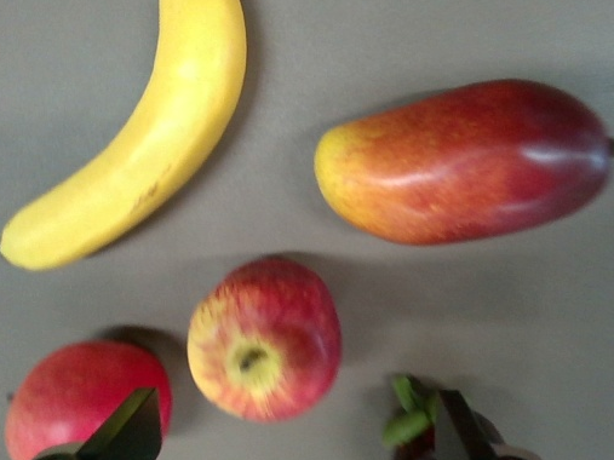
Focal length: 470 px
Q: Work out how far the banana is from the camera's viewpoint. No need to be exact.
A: Somewhere near 0.20 m.
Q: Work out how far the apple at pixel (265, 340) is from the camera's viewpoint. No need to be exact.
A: Somewhere near 0.20 m.
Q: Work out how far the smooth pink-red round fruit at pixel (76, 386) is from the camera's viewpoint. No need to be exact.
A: Somewhere near 0.23 m.
